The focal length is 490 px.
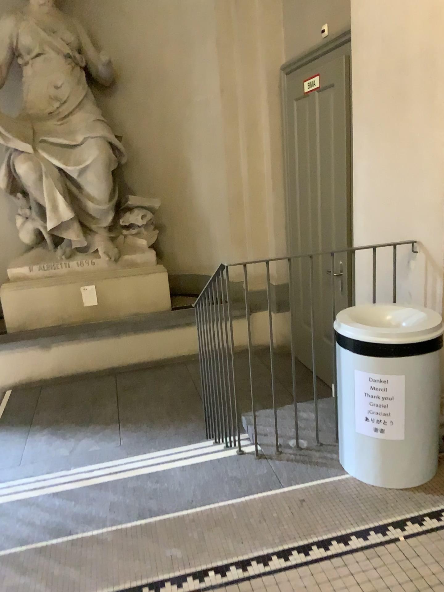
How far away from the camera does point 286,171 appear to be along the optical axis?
14.7 ft

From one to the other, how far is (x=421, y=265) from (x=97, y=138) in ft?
11.0

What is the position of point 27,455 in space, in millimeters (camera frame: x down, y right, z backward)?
(1163, -1407, -3557)

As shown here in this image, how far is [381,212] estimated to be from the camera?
106 inches

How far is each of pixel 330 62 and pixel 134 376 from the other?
321 cm

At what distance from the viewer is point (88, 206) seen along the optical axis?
473 cm

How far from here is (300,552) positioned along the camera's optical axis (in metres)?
1.85

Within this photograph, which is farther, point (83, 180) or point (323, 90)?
point (83, 180)

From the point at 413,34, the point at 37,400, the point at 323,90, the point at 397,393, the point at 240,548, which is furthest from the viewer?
the point at 37,400

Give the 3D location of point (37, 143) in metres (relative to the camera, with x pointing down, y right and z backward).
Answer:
(-1.36, -1.68, -4.45)

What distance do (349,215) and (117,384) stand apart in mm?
2653

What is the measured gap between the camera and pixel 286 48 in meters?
4.34

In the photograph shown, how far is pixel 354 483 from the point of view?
223 cm

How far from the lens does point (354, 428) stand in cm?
218

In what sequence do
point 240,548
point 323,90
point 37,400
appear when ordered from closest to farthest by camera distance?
point 240,548
point 323,90
point 37,400

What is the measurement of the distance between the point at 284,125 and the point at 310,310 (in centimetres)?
169

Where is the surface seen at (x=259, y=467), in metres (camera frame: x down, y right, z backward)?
(0.84, 0.17, -2.39)

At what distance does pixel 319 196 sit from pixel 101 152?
211 cm

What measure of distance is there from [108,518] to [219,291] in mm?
1153

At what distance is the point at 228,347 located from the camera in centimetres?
242

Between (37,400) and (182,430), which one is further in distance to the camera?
(37,400)

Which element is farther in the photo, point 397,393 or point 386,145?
point 386,145

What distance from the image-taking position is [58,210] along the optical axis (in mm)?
4699
